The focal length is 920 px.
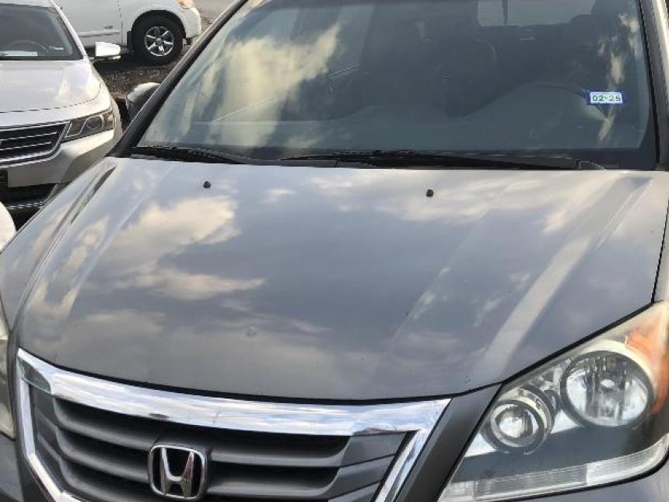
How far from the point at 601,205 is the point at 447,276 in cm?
50

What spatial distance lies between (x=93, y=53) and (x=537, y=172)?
577 cm

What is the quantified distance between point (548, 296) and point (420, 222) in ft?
1.50

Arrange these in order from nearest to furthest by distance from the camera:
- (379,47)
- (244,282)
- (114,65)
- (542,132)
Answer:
1. (244,282)
2. (542,132)
3. (379,47)
4. (114,65)

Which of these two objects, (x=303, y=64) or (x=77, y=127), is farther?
(x=77, y=127)

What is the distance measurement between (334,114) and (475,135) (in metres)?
0.49

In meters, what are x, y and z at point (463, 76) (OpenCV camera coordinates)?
(0.40, -0.55, 2.88)

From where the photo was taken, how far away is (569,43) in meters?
2.89

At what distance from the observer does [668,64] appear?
2.70m

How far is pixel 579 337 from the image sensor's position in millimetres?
1770

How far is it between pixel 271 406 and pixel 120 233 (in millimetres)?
856

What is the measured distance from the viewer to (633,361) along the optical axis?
1.75 m

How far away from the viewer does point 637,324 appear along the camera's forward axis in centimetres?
180

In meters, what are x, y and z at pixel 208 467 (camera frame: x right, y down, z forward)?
(-0.24, 0.41, 1.74)

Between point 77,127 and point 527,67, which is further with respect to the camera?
point 77,127

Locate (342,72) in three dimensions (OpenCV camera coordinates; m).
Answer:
(0.03, -0.59, 3.06)

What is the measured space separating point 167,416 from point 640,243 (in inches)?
43.0

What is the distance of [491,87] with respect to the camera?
2.83m

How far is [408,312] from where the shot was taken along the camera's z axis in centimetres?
187

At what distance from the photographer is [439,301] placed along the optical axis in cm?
190

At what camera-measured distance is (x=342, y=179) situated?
8.30ft

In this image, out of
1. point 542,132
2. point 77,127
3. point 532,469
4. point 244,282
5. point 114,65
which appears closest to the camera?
point 532,469

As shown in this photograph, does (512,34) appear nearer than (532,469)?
No
